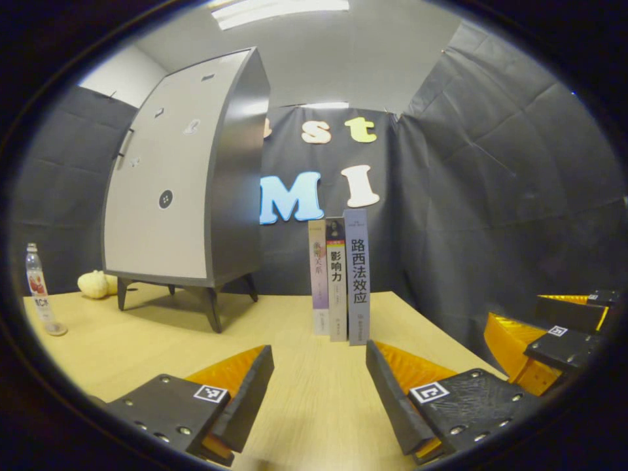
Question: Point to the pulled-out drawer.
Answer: No pulled-out drawer in view, so I can't say.

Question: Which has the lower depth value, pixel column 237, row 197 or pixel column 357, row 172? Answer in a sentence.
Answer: In this photo, of pixel column 237, row 197 and pixel column 357, row 172, the one closer to the camera is pixel column 237, row 197.

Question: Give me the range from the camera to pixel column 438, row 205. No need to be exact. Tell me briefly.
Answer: The camera depth at pixel column 438, row 205 is 80 centimetres.

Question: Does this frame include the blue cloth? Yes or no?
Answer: no

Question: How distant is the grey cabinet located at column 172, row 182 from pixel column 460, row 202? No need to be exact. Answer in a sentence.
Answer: The distance from pixel column 460, row 202 to the grey cabinet located at column 172, row 182 is 94 centimetres.

